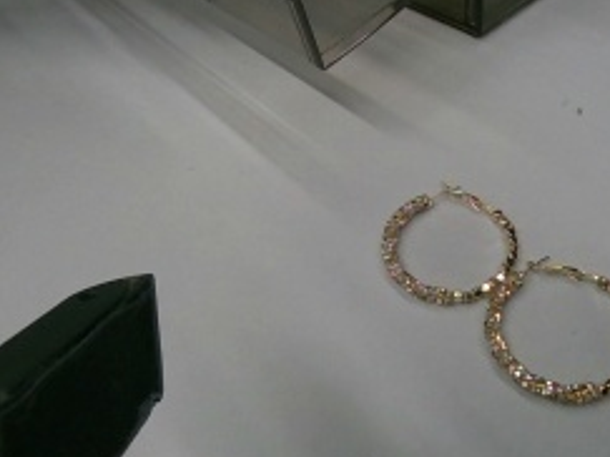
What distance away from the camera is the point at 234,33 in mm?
282

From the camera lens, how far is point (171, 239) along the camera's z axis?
20.2cm

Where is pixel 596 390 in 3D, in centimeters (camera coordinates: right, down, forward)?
(7.4, 4.1, 12.9)

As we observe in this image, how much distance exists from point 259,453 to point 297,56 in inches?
7.01

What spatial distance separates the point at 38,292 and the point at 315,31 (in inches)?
5.20

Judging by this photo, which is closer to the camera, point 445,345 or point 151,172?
point 445,345

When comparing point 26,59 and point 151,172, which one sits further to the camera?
point 26,59

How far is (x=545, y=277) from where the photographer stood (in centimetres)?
15.4

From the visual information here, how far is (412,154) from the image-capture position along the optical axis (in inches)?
7.84

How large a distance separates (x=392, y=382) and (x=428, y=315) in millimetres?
23

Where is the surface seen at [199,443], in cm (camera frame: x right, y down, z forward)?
(-2.8, 5.9, 15.1)

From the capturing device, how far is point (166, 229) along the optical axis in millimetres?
206

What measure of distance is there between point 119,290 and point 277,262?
0.356 ft

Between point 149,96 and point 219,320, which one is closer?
point 219,320

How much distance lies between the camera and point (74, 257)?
0.21 meters

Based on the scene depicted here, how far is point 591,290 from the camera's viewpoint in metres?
0.15

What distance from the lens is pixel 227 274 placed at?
185 millimetres
